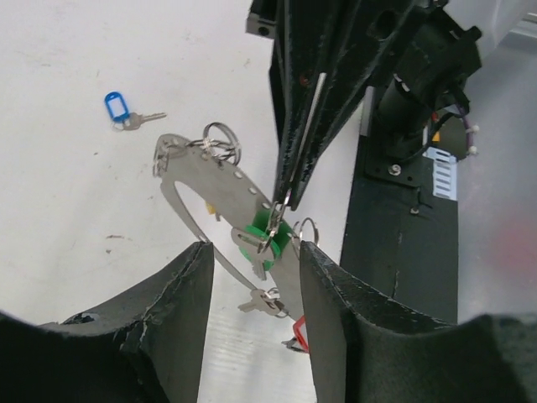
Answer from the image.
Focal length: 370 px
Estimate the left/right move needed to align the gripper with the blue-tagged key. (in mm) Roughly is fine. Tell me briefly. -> Best guess: 179 millimetres to the left.
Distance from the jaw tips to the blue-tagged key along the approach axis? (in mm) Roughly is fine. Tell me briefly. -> Something like 303 millimetres.
